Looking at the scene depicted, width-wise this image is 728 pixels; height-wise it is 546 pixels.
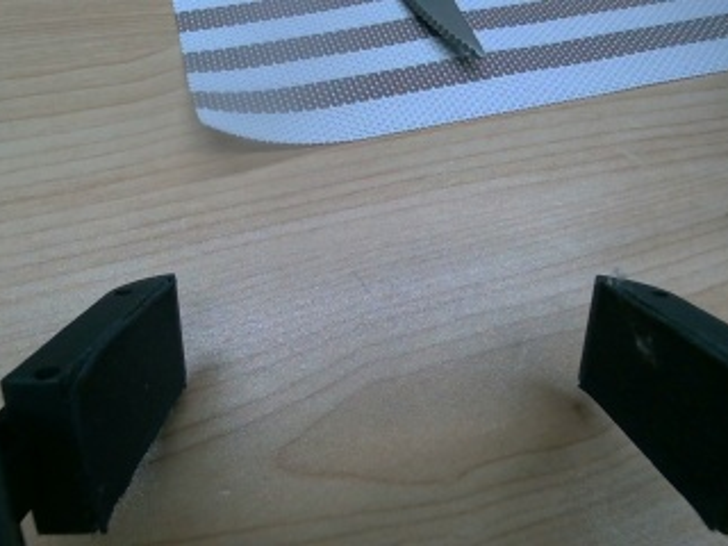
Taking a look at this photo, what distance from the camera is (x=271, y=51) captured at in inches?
6.11

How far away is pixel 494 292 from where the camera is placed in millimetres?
120

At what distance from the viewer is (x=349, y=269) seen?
4.72 inches

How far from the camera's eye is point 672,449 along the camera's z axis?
76mm

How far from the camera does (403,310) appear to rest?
11.6 centimetres

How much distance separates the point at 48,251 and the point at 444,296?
9.7 centimetres

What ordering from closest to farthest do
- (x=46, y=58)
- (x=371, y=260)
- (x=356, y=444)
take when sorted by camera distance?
1. (x=356, y=444)
2. (x=371, y=260)
3. (x=46, y=58)

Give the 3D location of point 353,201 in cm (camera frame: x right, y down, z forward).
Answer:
(-0.3, -1.9, 13.0)

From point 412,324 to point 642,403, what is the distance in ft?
0.16

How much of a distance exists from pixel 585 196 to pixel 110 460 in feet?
0.42

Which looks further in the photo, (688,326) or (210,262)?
(210,262)

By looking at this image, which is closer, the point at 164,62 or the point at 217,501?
the point at 217,501

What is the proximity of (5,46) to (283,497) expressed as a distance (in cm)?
16.1

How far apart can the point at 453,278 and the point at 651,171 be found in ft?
0.23

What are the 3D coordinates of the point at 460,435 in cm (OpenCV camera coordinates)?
(2.0, 3.4, 10.3)

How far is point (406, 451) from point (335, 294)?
0.125 ft

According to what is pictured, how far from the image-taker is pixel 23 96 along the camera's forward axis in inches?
5.49

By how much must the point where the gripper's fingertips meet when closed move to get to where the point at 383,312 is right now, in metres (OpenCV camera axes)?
(0.001, 0.001, 0.001)

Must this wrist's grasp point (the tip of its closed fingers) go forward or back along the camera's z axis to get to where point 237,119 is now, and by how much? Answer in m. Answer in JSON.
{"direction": "forward", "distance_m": 0.021}

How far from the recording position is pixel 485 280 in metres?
0.12

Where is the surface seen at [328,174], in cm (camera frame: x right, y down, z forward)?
(-1.0, -2.7, 13.4)

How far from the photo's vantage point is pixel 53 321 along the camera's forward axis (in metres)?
0.11

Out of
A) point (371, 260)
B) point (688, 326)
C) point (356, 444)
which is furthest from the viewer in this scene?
point (371, 260)

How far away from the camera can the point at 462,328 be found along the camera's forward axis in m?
0.12

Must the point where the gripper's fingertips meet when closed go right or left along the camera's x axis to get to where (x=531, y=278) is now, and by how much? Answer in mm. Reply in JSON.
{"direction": "right", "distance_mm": 38}

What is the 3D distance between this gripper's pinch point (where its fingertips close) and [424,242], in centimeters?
2.3

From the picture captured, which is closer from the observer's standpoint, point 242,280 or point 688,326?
point 688,326
